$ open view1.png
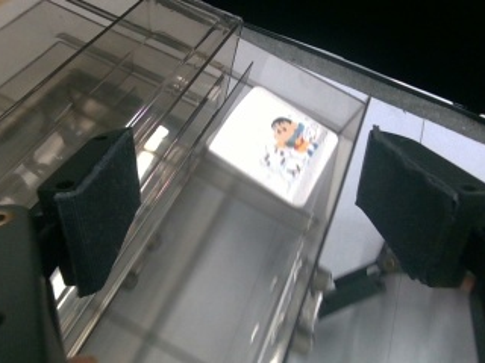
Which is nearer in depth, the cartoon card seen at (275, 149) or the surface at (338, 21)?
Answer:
The cartoon card seen at (275, 149)
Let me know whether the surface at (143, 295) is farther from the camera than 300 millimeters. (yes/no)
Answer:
No
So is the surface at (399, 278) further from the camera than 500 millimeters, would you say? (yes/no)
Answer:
No
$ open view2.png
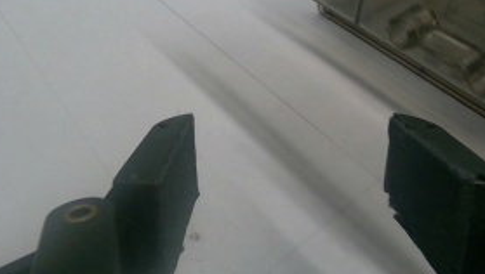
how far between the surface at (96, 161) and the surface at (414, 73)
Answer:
~177 millimeters
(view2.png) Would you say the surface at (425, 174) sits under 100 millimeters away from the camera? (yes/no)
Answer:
Yes
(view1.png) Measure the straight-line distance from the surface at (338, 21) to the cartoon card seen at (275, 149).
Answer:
~1255 millimeters
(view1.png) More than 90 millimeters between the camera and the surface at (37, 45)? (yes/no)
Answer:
Yes
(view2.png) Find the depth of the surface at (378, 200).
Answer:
~163 millimeters
